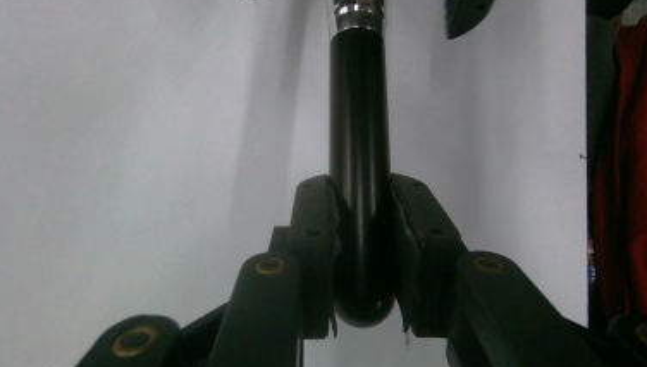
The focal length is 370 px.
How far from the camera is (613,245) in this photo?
0.691 ft

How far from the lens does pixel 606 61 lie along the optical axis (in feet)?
0.860

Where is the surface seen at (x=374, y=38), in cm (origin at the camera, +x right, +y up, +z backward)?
(1.3, 3.6, -9.3)

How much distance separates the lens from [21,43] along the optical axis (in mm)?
146

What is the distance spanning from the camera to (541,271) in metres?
0.147

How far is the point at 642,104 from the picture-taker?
0.228m

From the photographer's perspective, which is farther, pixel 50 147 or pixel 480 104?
pixel 480 104

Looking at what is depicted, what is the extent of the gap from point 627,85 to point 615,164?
0.066m

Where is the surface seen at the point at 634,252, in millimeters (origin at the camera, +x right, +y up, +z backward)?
(162, -36, -193)

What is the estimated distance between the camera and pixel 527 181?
6.15 inches

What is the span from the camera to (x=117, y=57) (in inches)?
5.89

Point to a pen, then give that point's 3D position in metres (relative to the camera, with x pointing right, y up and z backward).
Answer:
[358,190], at (0.008, -0.002, -0.084)

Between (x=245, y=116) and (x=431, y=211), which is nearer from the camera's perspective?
(x=431, y=211)

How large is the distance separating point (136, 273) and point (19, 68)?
0.093 m

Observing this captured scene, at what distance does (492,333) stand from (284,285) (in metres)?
0.033

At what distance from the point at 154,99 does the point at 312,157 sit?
0.067 meters

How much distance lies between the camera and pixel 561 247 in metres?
0.151
